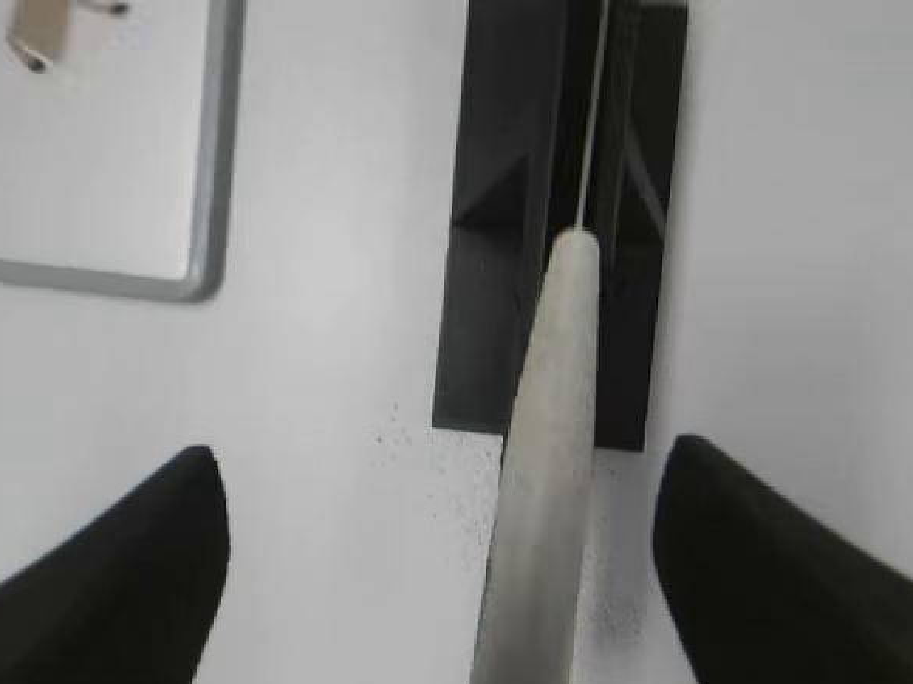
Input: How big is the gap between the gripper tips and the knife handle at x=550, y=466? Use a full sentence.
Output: The knife handle at x=550, y=466 sits 30 millimeters from the gripper's fingertips.
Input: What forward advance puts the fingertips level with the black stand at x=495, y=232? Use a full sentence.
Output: Along where the gripper points, the separation between its tips and the black stand at x=495, y=232 is 173 millimeters.
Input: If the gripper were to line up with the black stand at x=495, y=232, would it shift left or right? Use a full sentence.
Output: Relative to my fingers, the black stand at x=495, y=232 is on my right.
